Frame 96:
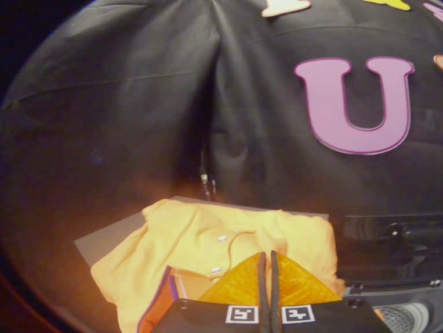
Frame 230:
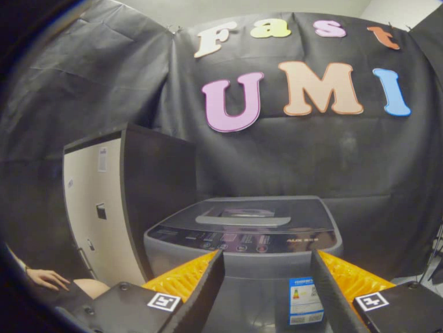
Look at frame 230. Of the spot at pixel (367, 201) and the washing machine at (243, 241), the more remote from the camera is the spot at pixel (367, 201).
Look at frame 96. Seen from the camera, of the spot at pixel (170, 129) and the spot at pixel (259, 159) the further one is the spot at pixel (259, 159).
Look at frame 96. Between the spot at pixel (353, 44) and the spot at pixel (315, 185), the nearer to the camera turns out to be the spot at pixel (353, 44).
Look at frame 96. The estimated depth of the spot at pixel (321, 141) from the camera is 437 mm.
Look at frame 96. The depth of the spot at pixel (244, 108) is 520 mm.
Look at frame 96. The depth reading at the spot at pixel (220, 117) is 537 mm.
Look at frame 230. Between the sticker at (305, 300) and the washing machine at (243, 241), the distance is 155 mm.
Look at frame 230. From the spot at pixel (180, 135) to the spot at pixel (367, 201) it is 883 mm.
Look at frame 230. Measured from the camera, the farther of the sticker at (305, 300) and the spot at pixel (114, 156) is the spot at pixel (114, 156).
